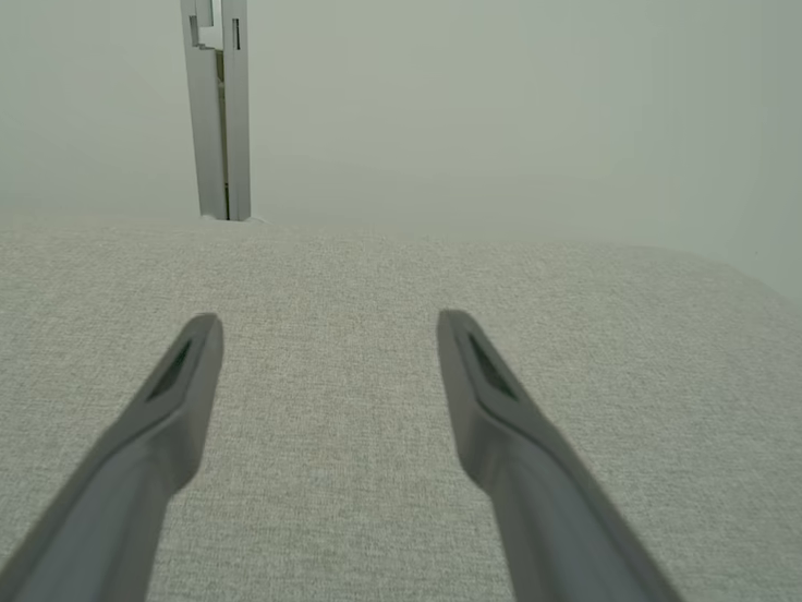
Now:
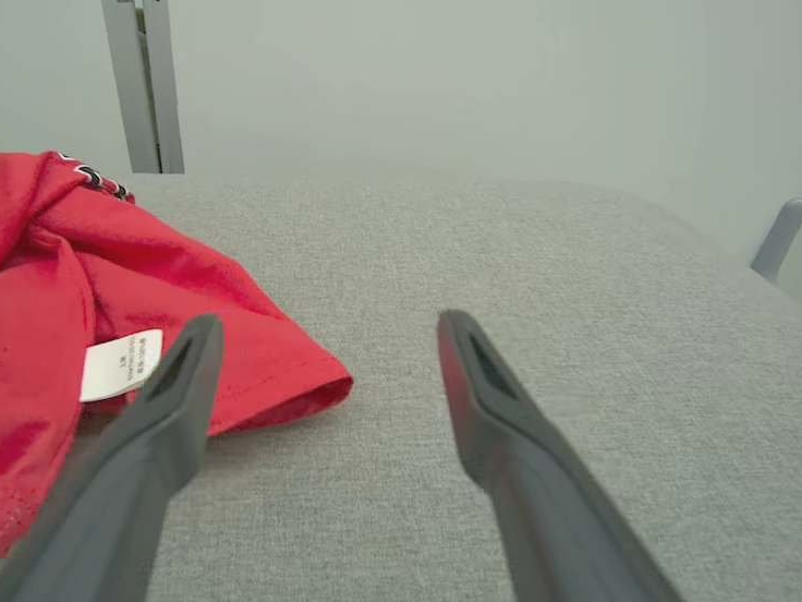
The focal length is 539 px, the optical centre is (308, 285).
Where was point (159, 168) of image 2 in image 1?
[227, 213]
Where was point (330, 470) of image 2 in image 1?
[428, 579]
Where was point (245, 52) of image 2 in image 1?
[319, 100]
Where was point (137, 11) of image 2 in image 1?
[218, 56]
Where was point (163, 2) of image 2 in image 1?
[244, 51]
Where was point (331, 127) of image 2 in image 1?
[400, 175]
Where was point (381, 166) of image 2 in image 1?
[449, 216]
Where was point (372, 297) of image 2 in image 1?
hidden
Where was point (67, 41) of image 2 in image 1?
[147, 85]
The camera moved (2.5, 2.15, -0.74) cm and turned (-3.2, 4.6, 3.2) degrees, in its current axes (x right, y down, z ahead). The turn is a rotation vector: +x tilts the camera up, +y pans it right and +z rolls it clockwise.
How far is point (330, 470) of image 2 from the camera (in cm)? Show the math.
In image 1: (428, 579)
Lens distortion: small
Without the rotation = (428, 579) rotated by (3.2, -4.6, -3.2) degrees = (395, 531)
Shift in x = 395 - 330 = 65 px
Pixels from centre = 395 - 308 = 87 px
Depth = (focal length × move right - pixels from centre × move ahead) / shift = (539 × 2.5 - 87 × (-0.74)) / 65 = (1347.5 - (-64.38)) / 65 = 1411.88 / 65 = 21.7 cm
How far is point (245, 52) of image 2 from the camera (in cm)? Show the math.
In image 1: (319, 100)
Lens distortion: small
Without the rotation = (319, 100) rotated by (3.2, -4.6, -3.2) degrees = (264, 66)
Shift in x = 264 - 245 = 19 px
Pixels from centre = 264 - 308 = -44 px
Depth = (focal length × move right - pixels from centre × move ahead) / shift = (539 × 2.5 - (-44) × (-0.74)) / 19 = (1347.5 - 32.56) / 19 = 1314.94 / 19 = 69.2 cm
